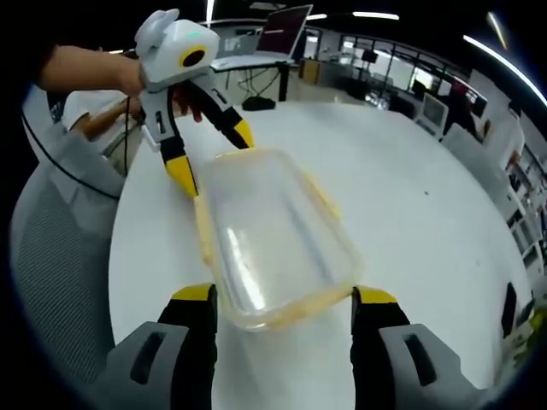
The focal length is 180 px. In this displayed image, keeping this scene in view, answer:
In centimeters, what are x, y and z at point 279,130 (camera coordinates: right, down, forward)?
(-0.2, -17.7, 38.9)

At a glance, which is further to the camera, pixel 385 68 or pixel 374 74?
pixel 374 74

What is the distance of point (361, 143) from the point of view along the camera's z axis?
15.37 inches

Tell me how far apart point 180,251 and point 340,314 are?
19.2 cm

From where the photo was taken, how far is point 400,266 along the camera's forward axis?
0.635 feet

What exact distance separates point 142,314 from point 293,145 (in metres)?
0.372

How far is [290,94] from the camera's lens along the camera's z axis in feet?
9.658

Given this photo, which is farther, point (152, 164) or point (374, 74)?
point (374, 74)

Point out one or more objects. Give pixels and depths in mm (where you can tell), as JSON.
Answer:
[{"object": "chair", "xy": [60, 256]}, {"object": "container", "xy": [273, 239]}, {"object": "side latch", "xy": [205, 231], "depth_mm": 142}]

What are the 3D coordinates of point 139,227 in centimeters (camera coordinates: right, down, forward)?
(-20.0, 2.8, 19.9)

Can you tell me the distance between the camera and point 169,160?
141 millimetres

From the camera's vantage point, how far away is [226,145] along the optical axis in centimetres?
33.2

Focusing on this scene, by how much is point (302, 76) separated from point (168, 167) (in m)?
5.152

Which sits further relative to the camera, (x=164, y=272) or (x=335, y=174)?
(x=335, y=174)

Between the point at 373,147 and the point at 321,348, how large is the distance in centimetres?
42.8

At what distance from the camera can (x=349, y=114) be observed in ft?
1.761

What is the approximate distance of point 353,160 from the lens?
336 millimetres

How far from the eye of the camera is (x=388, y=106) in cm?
313.6
